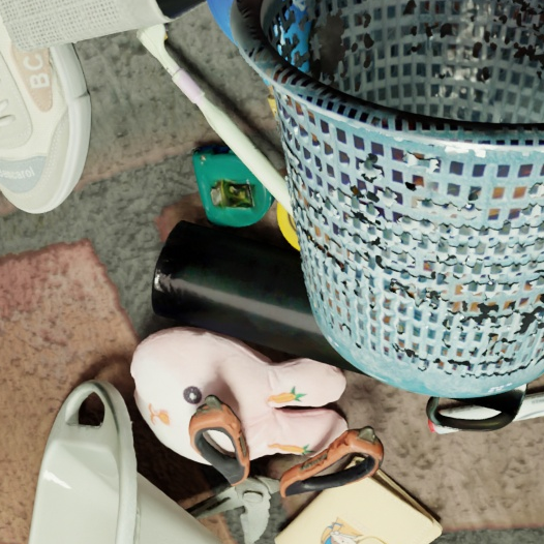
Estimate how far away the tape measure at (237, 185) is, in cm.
63.3
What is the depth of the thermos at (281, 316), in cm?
62.1
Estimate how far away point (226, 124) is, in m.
0.592
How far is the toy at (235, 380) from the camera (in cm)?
68.6
